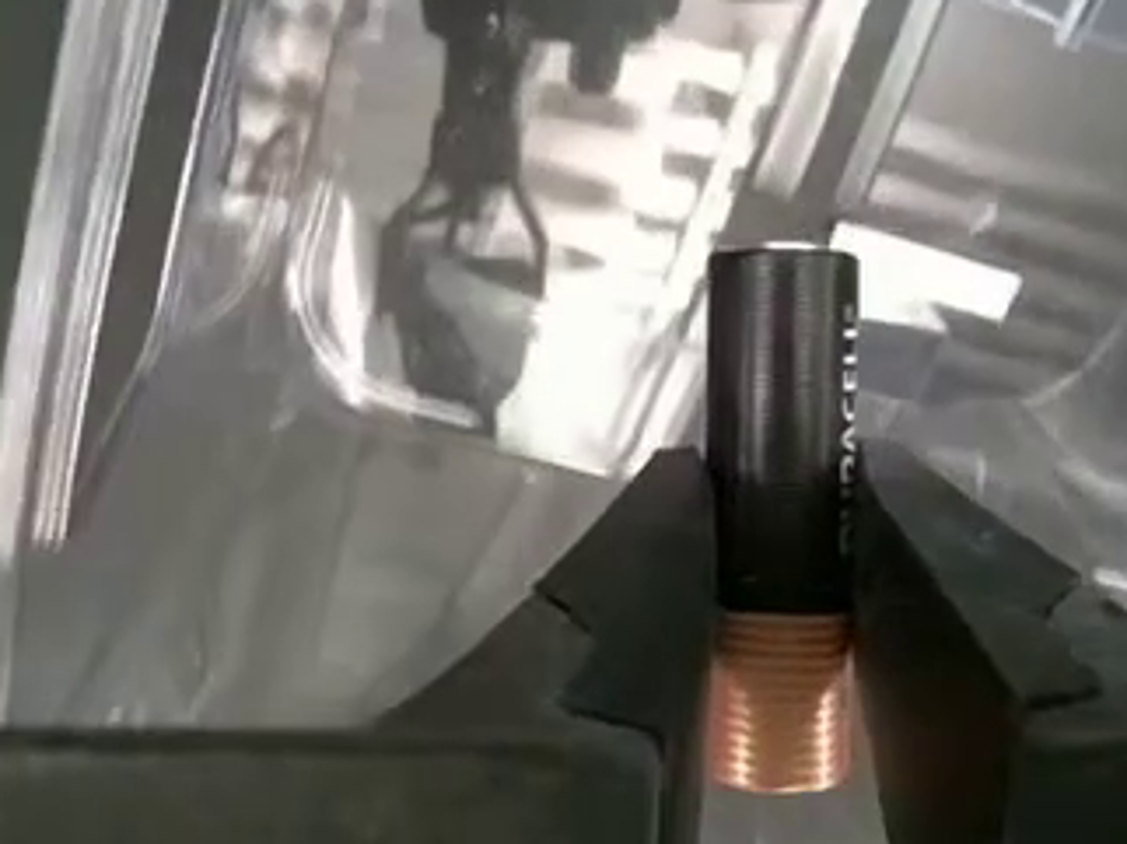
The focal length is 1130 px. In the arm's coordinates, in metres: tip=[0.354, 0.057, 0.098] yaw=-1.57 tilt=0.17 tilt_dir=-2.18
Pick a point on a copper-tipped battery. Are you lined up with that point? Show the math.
Copper-tipped battery: pixel (785, 285)
Where the gripper would land: (758, 497)
Offset right in the picture ≈ 0.001 m
Offset up in the picture ≈ 0.025 m
Picture right, in the arm's axes = (cos(yaw), sin(yaw)) = (cos(-1.57), sin(-1.57)) = (0.001, -1.000)
Picture up, in the arm's axes = (-sin(yaw), cos(yaw)) = (1.000, 0.001)
Move = offset right × picture right + offset up × picture up = 0.001 × (0.001, -1.000) + 0.025 × (1.000, 0.001) = (0.025, -0.001) m
New position = tip + move = (0.354, 0.057) + (0.025, -0.001) = (0.379, 0.056) m
Distance to move = √(0.025² + (-0.001)²) = 0.025 m
Lined up (within 0.02 m)? 0.025 ≥ 0.02, so no
